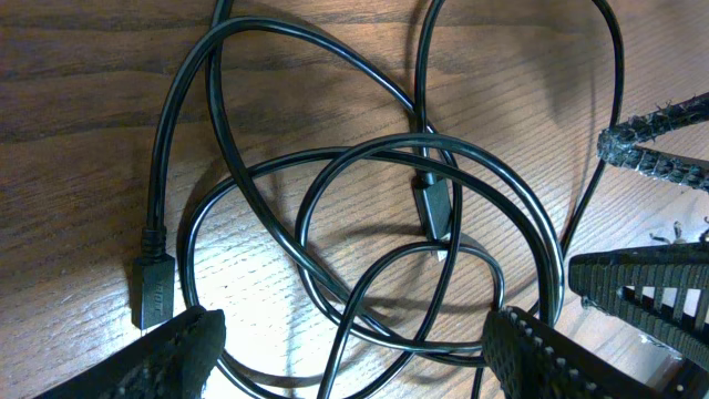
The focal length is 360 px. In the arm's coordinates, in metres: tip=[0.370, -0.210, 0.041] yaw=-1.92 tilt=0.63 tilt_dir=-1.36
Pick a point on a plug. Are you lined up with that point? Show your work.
Plug: at (153, 266)
Going straight down, the gripper lands at: (284, 272)
Error right in the picture ≈ -0.045 m
Error up in the picture ≈ 0.011 m
Picture right, in the arm's axes = (cos(yaw), sin(yaw)) = (cos(-1.92), sin(-1.92)) = (-0.342, -0.940)
Picture up, in the arm's axes = (-sin(yaw), cos(yaw)) = (0.940, -0.342)
Move = error right × picture right + error up × picture up = -0.045 × (-0.342, -0.940) + 0.011 × (0.940, -0.342) = (0.026, 0.039) m
Goal = tip + move = (0.370, -0.210) + (0.026, 0.039) = (0.396, -0.171) m
Distance to move = √(0.026² + 0.039²) = 0.047 m
Lined up (within 0.02 m)? 0.047 ≥ 0.02, so no
